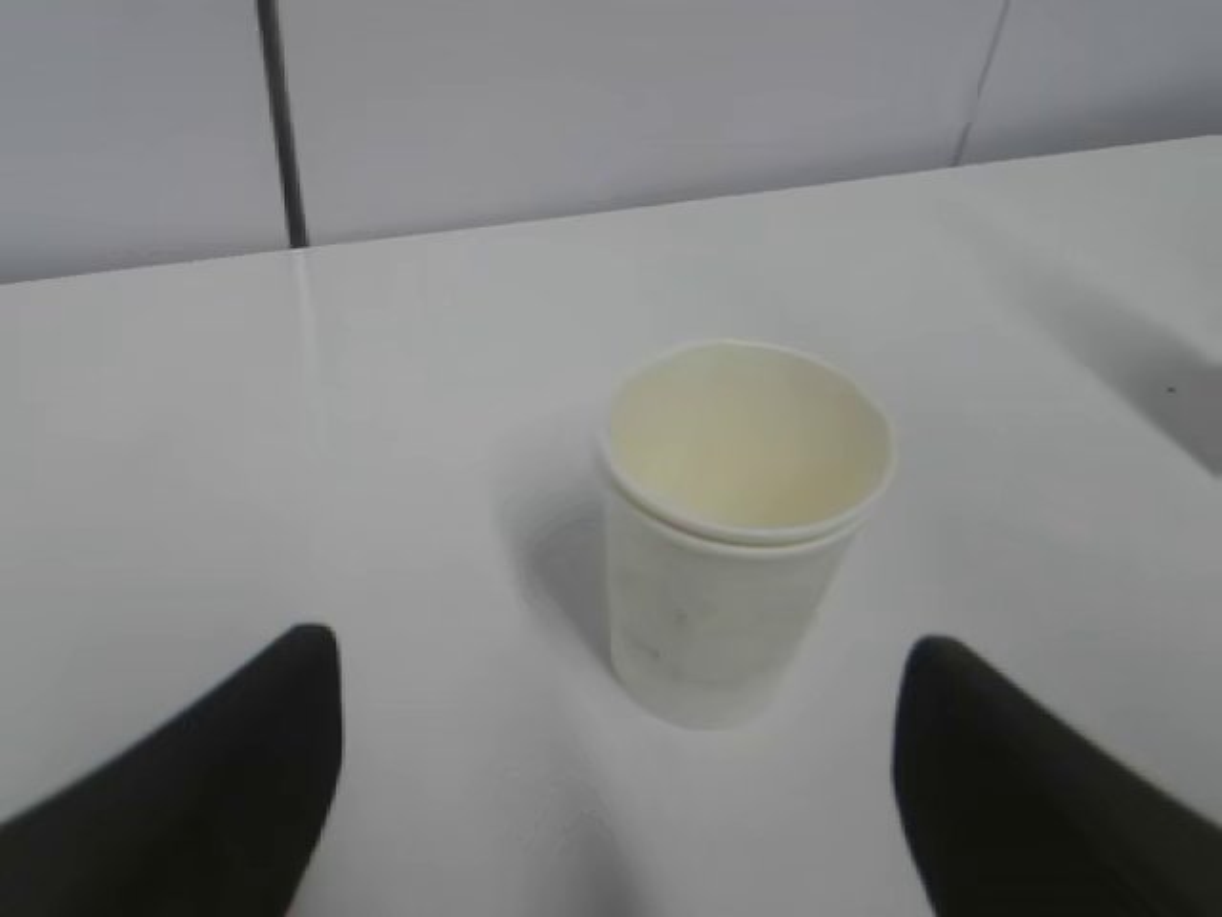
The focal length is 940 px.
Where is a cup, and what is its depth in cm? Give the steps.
Position in the image: (749, 459)
Endpoints: (621, 679), (799, 354)
Size in pixels = sqrt((799 - 621)^2 + (679 - 354)^2) = 371 px
Actual size ≈ 10.0 cm
Distance from the camera = focal length * actual size / size in pixels = 940 * 10.0 / 371 = 25.3 cm
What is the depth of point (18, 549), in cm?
28.4
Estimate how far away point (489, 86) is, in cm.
43.2
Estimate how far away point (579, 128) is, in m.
0.46
